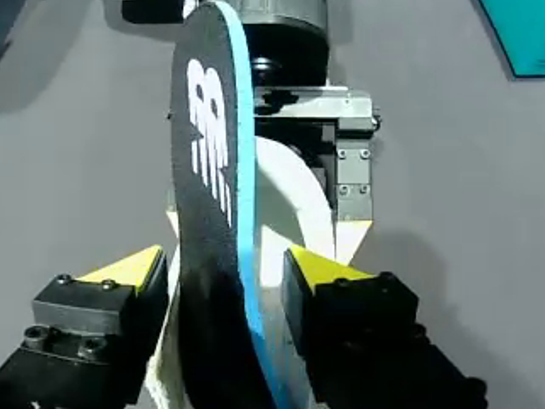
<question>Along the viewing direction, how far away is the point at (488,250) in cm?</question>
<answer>23.5 cm</answer>
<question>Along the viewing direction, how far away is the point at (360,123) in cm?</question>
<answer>20.0 cm</answer>
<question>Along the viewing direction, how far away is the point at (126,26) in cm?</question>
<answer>34.2 cm</answer>
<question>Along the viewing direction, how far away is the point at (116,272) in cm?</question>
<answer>10.0 cm</answer>
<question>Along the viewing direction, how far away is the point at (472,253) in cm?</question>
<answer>23.6 cm</answer>
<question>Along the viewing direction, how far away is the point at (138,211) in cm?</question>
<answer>27.7 cm</answer>
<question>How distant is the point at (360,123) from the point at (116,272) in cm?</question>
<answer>15.5 cm</answer>
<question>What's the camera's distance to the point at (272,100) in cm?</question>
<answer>20.1 cm</answer>
